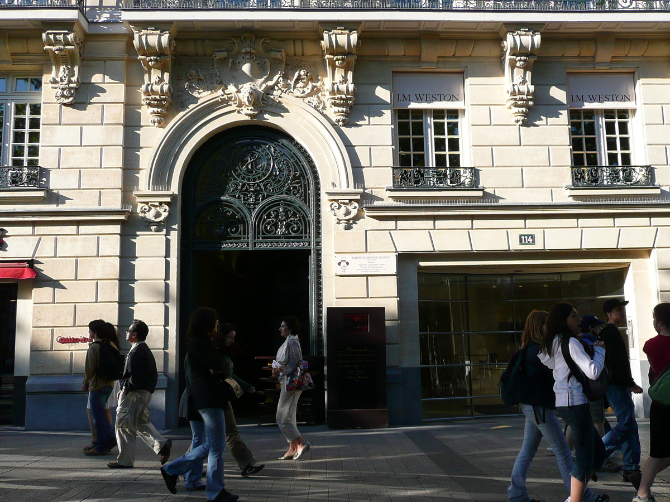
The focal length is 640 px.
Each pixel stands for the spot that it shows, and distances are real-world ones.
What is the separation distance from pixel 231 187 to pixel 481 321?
5.81m

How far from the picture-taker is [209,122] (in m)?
12.9

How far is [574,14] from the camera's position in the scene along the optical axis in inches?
494

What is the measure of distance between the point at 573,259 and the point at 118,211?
29.2ft

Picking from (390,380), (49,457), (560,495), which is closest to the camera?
(560,495)

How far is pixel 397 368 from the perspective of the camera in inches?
477

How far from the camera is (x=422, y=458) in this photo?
8.42 m

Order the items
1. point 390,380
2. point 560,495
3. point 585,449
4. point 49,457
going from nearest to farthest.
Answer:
point 585,449
point 560,495
point 49,457
point 390,380

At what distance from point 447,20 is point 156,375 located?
8.77 m

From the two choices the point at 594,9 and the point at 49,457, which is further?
the point at 594,9

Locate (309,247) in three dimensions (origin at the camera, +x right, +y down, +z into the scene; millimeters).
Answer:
(-513, -72, 12808)

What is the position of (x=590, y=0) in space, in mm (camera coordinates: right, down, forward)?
(5234, -5119, 12929)

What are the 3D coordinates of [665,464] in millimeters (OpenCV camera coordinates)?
(2926, 1889, 5570)

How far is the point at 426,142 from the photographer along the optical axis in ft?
43.0

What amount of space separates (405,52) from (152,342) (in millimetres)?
7573

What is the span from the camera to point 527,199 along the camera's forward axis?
12.6m

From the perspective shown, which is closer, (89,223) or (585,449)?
(585,449)

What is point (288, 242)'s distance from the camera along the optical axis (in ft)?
42.3

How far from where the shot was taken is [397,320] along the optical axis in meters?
12.2

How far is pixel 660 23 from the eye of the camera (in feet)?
41.3

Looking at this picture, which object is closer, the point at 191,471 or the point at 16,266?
the point at 191,471

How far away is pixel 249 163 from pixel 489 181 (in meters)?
4.87

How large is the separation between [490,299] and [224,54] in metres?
7.36
